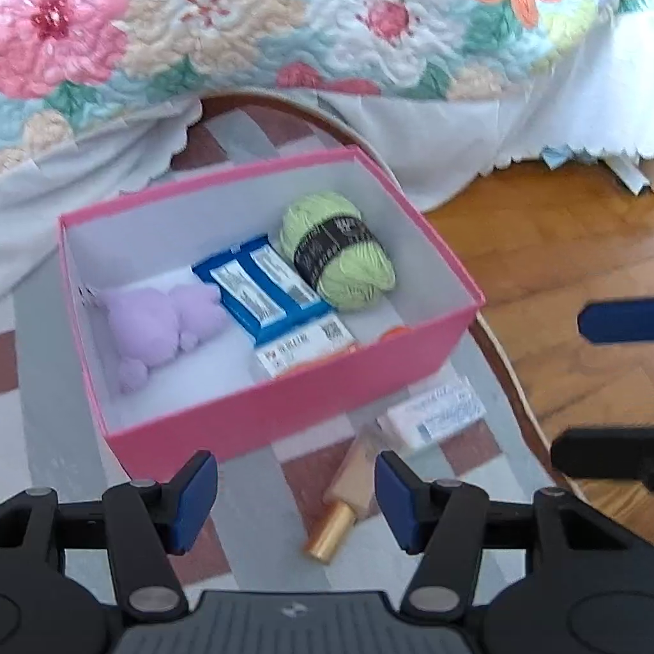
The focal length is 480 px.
Q: Should a rope on the purple plush be pulled rightwards to centre it in the frame?
A: Yes
Q: After rotating the image 360 degrees, is the purple plush on the left or right of the blue packet @ (x=266, y=297)?
A: Left
Q: Treating the image as a 2D array with row 0 at the bottom, is the purple plush in a lower-numbered row than the gold cap @ (x=337, y=522)?
A: No
